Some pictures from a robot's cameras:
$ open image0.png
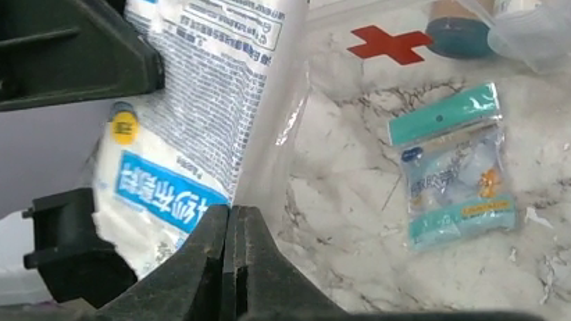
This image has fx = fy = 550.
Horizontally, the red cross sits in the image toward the right.
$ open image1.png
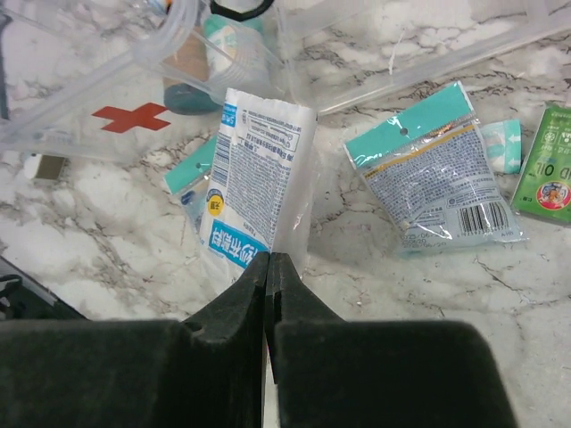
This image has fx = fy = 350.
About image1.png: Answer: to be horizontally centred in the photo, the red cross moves right.
